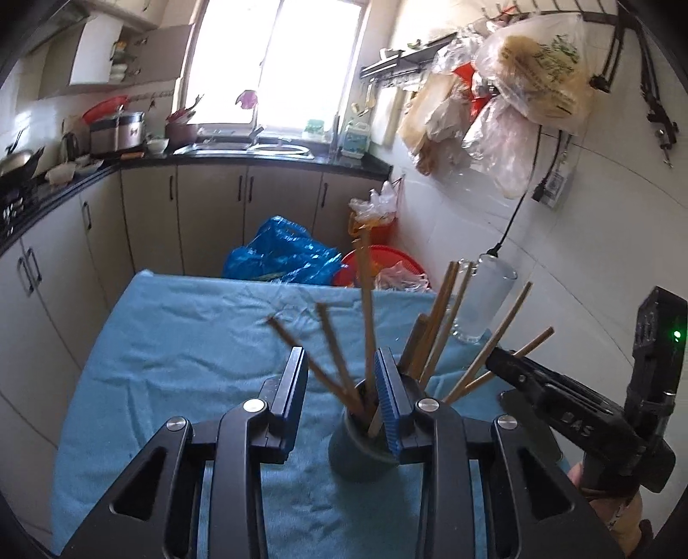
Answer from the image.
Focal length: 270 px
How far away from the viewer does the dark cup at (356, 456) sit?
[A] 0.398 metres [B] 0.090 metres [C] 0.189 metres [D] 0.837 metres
C
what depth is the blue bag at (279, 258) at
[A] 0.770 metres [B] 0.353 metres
A
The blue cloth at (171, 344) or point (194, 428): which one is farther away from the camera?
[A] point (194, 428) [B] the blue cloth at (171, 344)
B
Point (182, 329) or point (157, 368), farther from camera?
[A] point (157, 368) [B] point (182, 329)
B
